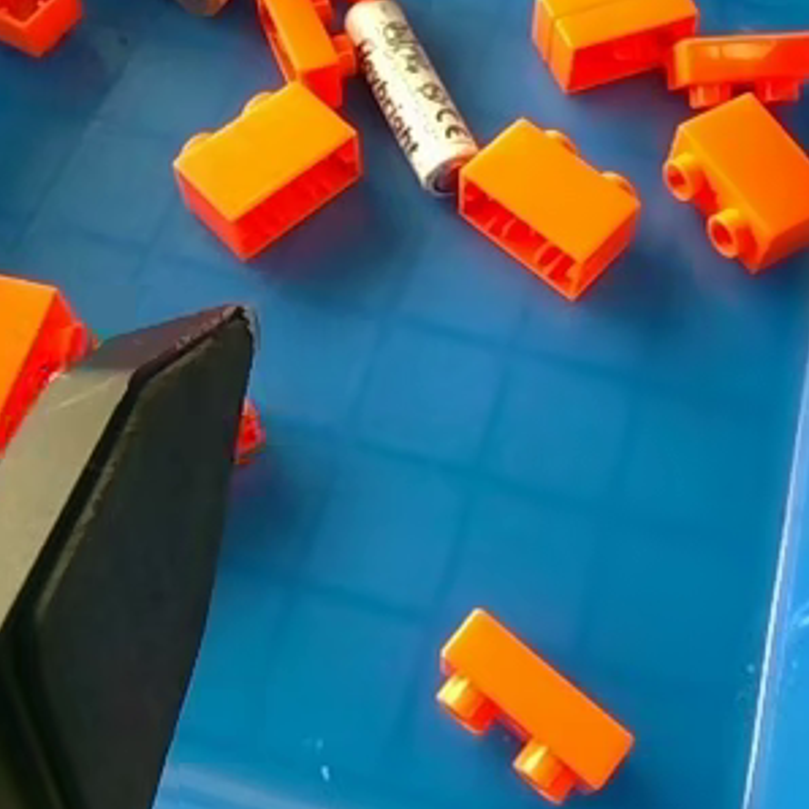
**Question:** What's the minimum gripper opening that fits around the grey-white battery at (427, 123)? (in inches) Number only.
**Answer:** 0.5

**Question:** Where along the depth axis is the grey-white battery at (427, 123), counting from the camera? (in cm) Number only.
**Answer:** 20.0

